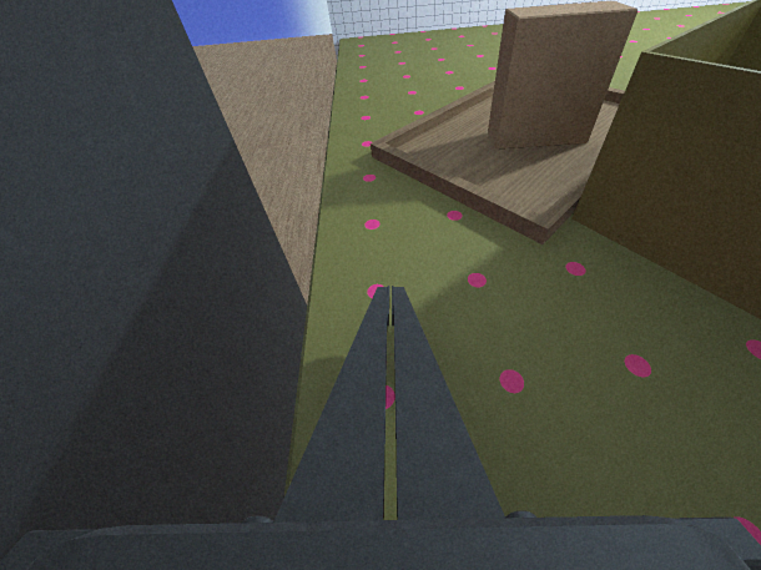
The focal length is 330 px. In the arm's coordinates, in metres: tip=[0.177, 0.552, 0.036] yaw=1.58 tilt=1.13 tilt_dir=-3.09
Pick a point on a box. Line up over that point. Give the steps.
Box: pixel (555, 71)
Spot straight below the gripper: (393, 318)
Gap right in the image ≈ 0.110 m
Gap up in the image ≈ 0.143 m
Image right, in the arm's axes = (cos(yaw), sin(yaw)) = (cos(1.58), sin(1.58)) = (-0.009, 1.000)
Image up, in the arm's axes = (-sin(yaw), cos(yaw)) = (-1.000, -0.009)
Move = gap right × image right + gap up × image up = 0.110 × (-0.009, 1.000) + 0.143 × (-1.000, -0.009) = (-0.144, 0.109) m
Goal = tip + move = (0.177, 0.552) + (-0.144, 0.109) = (0.033, 0.661) m
Length of the move = √((-0.144)² + 0.109²) = 0.181 m
Lined up before moving (within 0.02 m)? 0.181 ≥ 0.02, so no
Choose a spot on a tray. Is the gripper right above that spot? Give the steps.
Tray: pixel (494, 169)
Spot straight below the gripper: (393, 318)
Gap right in the image ≈ 0.073 m
Gap up in the image ≈ 0.116 m
Image right, in the arm's axes = (cos(yaw), sin(yaw)) = (cos(1.58), sin(1.58)) = (-0.009, 1.000)
Image up, in the arm's axes = (-sin(yaw), cos(yaw)) = (-1.000, -0.009)
Move = gap right × image right + gap up × image up = 0.073 × (-0.009, 1.000) + 0.116 × (-1.000, -0.009) = (-0.117, 0.072) m
Goal = tip + move = (0.177, 0.552) + (-0.117, 0.072) = (0.060, 0.624) m
Length of the move = √((-0.117)² + 0.072²) = 0.137 m
Lined up (within 0.02 m)? 0.137 ≥ 0.02, so no
